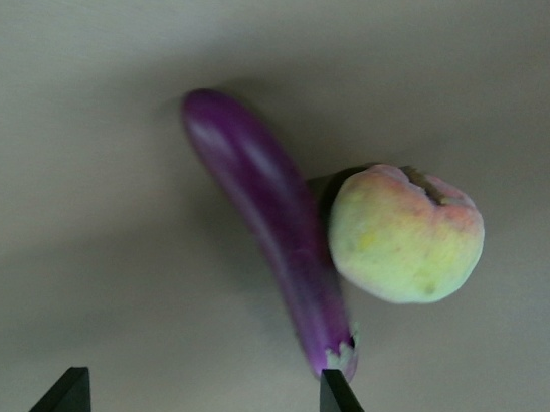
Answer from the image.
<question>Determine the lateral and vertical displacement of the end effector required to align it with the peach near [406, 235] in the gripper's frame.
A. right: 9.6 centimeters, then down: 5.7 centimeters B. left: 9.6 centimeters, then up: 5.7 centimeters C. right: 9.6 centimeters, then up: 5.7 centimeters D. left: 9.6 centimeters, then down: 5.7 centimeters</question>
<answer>C. right: 9.6 centimeters, then up: 5.7 centimeters</answer>
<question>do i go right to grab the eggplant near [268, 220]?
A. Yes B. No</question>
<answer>A. Yes</answer>
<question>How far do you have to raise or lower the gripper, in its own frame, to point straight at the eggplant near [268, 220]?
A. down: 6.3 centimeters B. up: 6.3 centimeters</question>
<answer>B. up: 6.3 centimeters</answer>
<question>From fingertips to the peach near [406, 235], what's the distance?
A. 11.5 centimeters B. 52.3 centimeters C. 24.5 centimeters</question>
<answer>A. 11.5 centimeters</answer>
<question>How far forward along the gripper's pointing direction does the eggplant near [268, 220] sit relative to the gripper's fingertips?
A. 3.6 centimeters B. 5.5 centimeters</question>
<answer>B. 5.5 centimeters</answer>
